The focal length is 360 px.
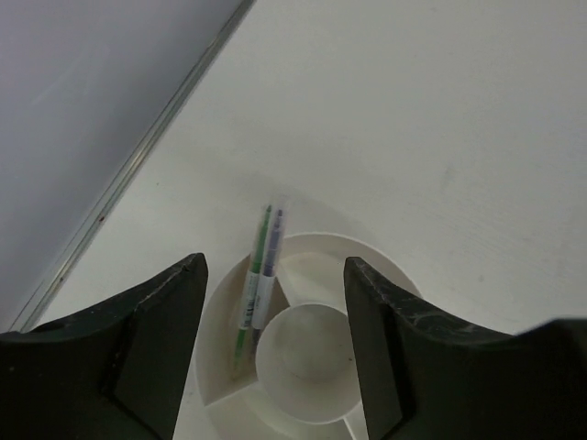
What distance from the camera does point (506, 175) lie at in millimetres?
316

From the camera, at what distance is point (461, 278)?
302mm

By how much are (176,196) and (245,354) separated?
0.174 metres

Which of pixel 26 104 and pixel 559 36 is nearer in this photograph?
pixel 26 104

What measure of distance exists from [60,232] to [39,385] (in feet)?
1.199

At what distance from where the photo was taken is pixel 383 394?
91mm

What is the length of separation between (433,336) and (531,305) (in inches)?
11.33

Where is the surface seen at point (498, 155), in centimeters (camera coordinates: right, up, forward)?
(19.0, 6.1, 32.1)

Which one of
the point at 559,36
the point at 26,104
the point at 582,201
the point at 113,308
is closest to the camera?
the point at 113,308

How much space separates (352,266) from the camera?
5.26 inches

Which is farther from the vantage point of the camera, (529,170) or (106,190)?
(106,190)

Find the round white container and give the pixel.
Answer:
(367, 252)

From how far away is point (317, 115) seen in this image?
34.7 centimetres

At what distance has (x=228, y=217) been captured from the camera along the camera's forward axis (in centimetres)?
33.5

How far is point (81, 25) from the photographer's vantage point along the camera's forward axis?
0.279 meters

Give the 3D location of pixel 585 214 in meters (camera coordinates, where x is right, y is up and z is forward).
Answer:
(0.254, 0.008, 0.302)

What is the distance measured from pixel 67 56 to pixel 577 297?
0.453 metres

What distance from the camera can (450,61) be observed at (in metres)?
0.345
